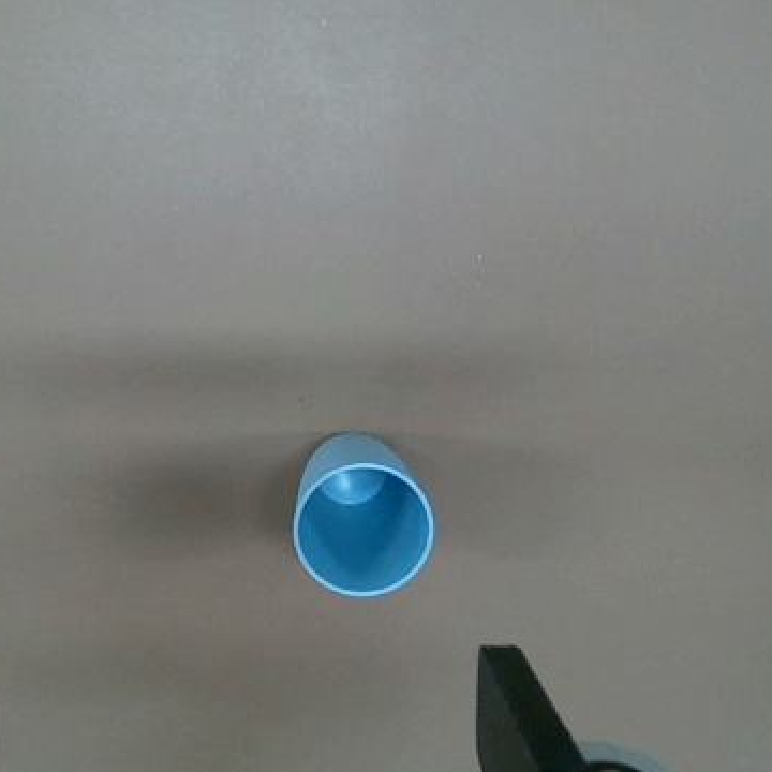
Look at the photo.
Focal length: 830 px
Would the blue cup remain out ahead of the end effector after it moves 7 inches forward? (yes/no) yes
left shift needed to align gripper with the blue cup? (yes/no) no
